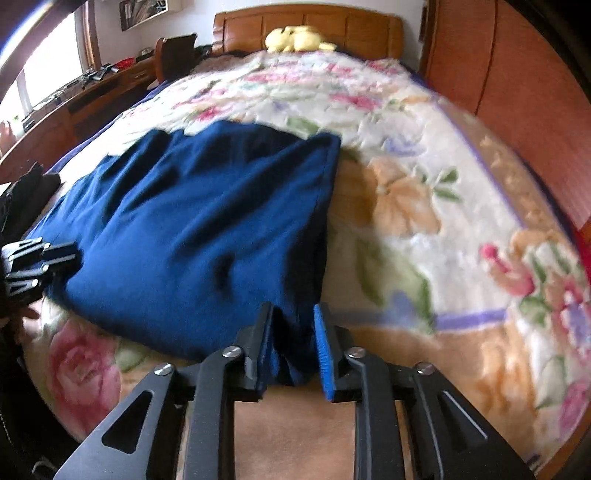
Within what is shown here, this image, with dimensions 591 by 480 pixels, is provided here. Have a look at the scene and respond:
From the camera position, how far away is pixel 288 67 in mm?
831

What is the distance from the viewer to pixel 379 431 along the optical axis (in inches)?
1.69

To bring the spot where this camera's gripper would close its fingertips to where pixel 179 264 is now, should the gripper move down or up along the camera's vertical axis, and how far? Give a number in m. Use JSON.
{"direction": "up", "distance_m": 0.029}

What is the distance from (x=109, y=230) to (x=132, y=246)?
0.052 meters

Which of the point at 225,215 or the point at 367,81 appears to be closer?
the point at 225,215

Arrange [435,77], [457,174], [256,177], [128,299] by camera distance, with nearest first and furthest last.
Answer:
[128,299], [256,177], [457,174], [435,77]

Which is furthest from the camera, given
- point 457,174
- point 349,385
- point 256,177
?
point 457,174

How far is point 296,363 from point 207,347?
2.19 inches

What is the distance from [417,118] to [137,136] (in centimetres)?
60.2

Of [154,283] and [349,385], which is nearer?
[349,385]

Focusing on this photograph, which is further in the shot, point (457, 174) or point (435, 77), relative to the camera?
point (435, 77)

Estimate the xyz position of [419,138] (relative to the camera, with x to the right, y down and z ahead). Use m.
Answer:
(0.225, -0.206, 0.336)

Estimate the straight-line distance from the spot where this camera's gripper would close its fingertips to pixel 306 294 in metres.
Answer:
0.016

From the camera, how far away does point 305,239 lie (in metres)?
0.160

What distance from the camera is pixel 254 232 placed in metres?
0.168

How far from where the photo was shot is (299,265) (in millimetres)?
148

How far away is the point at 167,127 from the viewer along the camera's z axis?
374mm

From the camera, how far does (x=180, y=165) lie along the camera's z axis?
0.723 ft

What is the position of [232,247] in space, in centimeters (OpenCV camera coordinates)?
(-4.3, -0.4, 16.1)

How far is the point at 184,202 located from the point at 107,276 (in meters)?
0.095

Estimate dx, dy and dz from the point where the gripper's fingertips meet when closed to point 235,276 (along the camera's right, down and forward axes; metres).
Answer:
(-0.039, -0.021, 0.019)

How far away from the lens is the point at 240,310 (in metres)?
0.136

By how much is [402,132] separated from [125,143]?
1.806 ft

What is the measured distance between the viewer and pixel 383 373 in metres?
0.065

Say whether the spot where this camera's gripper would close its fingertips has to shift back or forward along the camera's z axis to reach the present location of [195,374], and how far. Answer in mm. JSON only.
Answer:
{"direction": "back", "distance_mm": 61}

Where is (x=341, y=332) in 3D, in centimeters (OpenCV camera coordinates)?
(2.0, 3.3, 9.3)

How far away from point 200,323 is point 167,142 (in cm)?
27.6
